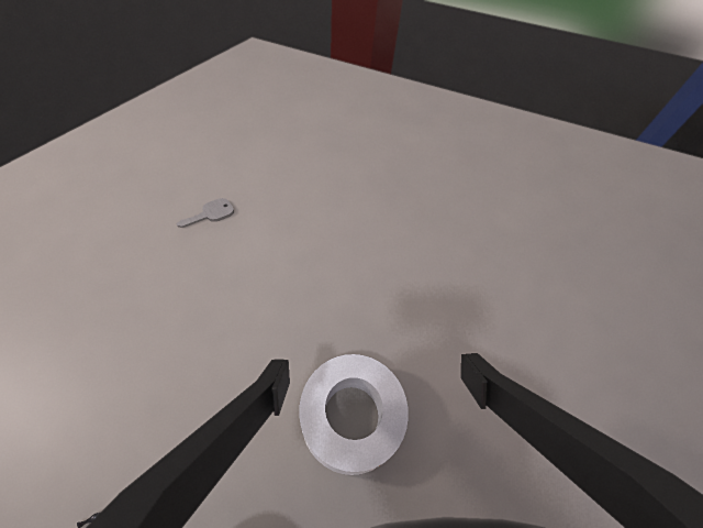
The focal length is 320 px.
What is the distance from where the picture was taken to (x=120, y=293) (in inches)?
8.98

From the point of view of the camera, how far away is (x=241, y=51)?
0.492 meters

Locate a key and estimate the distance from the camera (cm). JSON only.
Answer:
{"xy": [210, 212], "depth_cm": 27.7}

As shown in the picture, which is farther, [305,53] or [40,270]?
[305,53]

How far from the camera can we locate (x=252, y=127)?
36.8 centimetres

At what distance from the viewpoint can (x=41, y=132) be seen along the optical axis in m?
1.637

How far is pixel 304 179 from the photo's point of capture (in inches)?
12.54

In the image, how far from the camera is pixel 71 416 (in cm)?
18.0

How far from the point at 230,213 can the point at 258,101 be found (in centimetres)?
20.4

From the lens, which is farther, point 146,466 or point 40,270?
point 40,270

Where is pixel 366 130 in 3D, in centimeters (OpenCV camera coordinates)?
(1.8, -16.0, 38.2)

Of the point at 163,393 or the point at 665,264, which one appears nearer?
the point at 163,393

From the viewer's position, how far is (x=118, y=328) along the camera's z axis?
0.696 feet

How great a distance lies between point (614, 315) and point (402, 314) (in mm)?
168

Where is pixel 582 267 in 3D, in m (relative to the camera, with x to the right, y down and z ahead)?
(0.200, 0.003, 0.275)

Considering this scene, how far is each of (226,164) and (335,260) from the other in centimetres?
16.3

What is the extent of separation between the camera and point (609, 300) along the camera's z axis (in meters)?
0.256

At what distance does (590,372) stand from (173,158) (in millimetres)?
402
